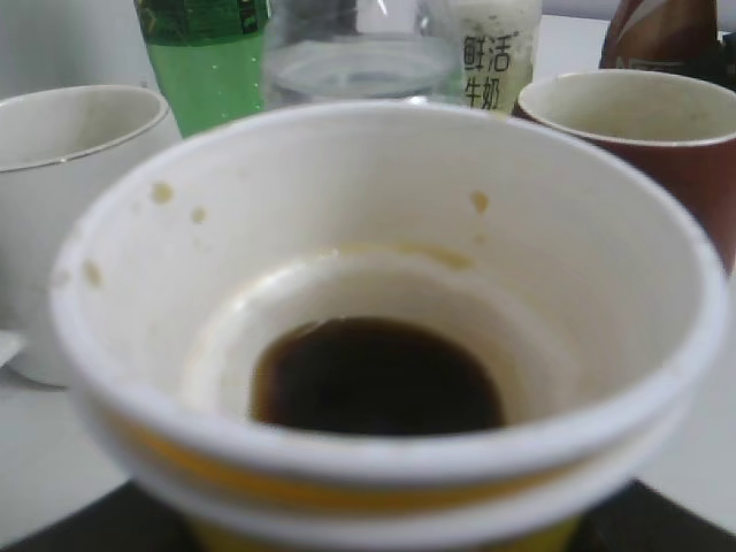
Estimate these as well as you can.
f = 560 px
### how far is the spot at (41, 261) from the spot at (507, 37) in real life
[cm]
21.3 cm

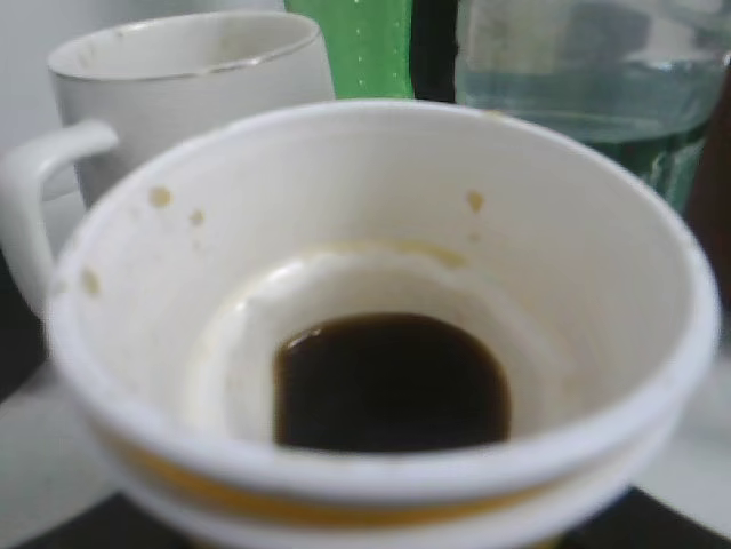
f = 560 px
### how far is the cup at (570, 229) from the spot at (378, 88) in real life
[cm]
18.5 cm

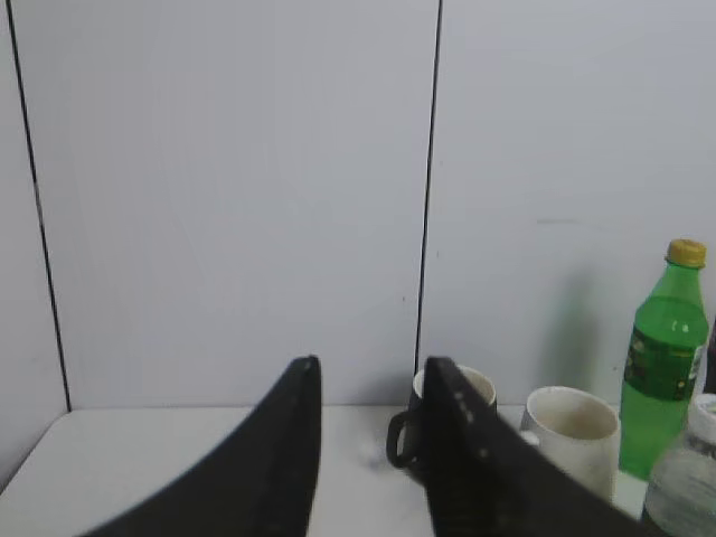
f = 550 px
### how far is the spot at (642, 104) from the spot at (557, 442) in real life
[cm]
34.5 cm

